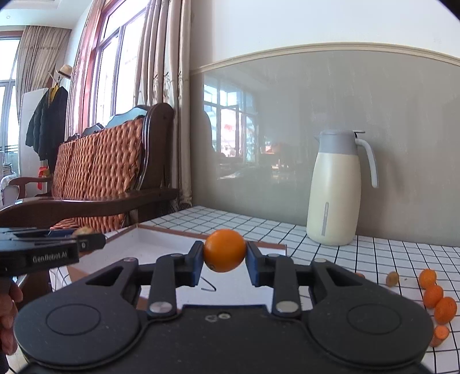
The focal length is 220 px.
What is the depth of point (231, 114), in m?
0.722
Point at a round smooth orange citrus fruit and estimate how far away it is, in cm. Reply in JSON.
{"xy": [225, 251], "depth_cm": 12.5}
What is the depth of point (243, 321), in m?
0.052
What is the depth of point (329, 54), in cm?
48.9
